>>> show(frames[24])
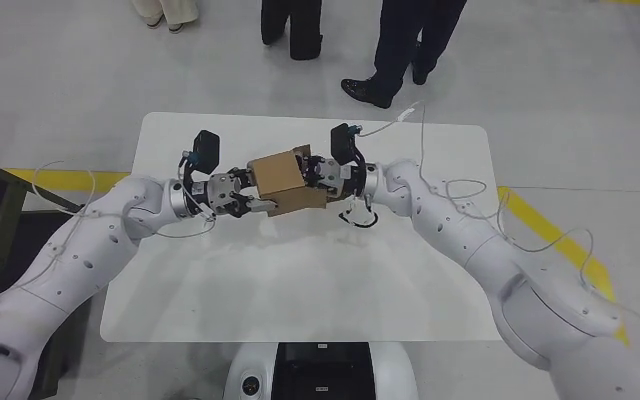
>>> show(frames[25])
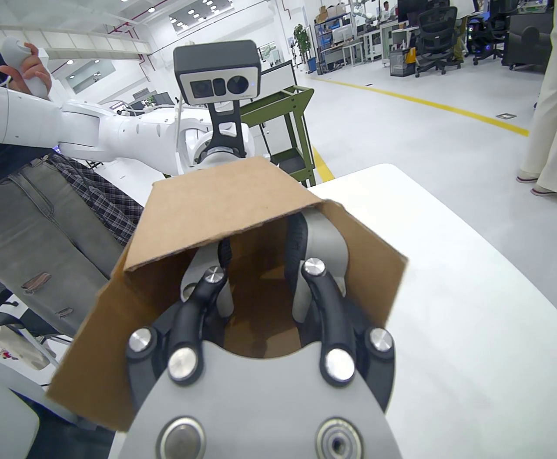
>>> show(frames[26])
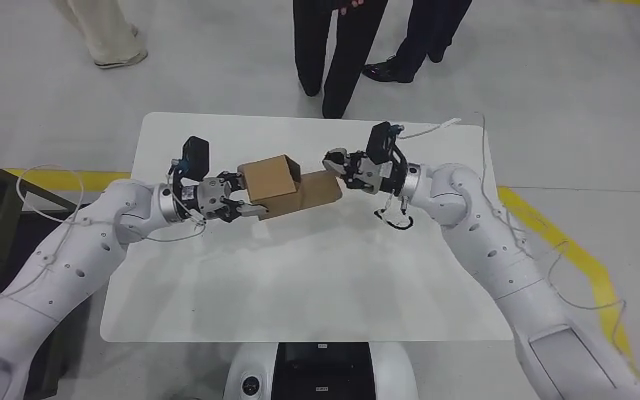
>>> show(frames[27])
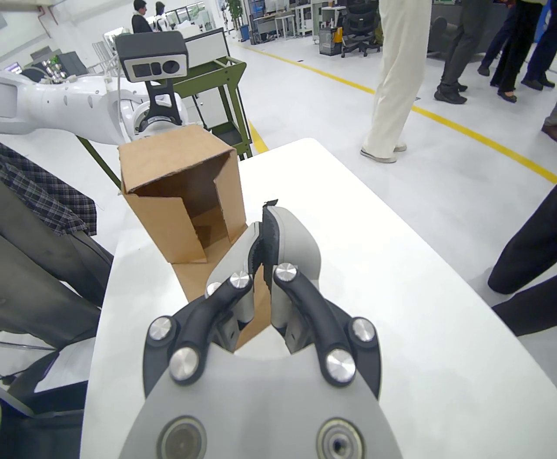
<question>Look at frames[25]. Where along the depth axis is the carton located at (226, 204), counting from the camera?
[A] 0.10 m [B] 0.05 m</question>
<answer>[A]</answer>
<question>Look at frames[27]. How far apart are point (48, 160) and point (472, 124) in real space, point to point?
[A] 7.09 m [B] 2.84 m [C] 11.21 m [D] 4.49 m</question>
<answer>[D]</answer>
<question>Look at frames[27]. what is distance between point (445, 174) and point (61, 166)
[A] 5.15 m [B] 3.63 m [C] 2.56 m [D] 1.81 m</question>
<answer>[B]</answer>
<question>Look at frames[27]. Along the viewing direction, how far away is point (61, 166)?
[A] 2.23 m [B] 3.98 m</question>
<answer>[A]</answer>
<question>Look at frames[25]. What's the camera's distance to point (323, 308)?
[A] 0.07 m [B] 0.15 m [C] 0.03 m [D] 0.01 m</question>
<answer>[A]</answer>
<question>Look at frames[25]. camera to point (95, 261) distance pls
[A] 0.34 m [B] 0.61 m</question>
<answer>[B]</answer>
